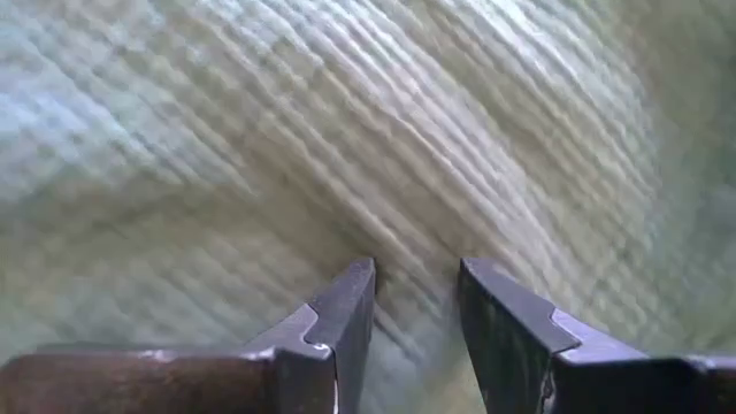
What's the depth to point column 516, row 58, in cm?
11.3 centimeters
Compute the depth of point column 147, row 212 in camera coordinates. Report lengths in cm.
10.0 centimeters
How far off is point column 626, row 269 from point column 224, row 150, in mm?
129 millimeters
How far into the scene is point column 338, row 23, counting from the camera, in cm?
10.6 centimeters
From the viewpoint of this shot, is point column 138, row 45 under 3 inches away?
no
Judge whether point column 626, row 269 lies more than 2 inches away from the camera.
yes
